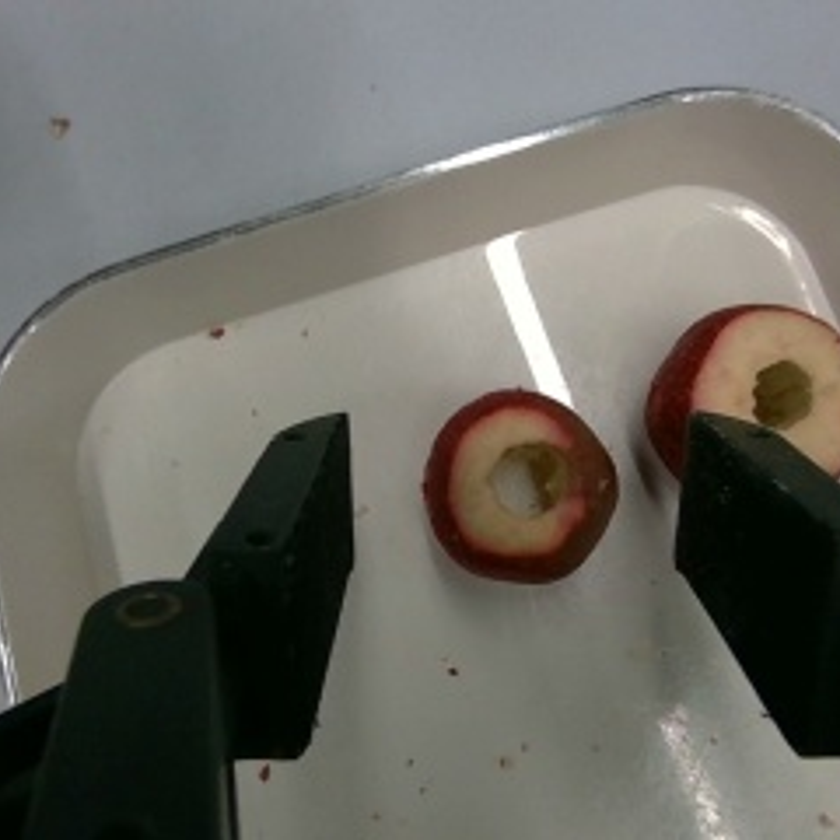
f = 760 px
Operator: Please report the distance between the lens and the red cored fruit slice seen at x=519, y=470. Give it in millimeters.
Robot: 119 mm
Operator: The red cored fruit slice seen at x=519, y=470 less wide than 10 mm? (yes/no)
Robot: No
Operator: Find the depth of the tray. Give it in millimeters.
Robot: 120 mm
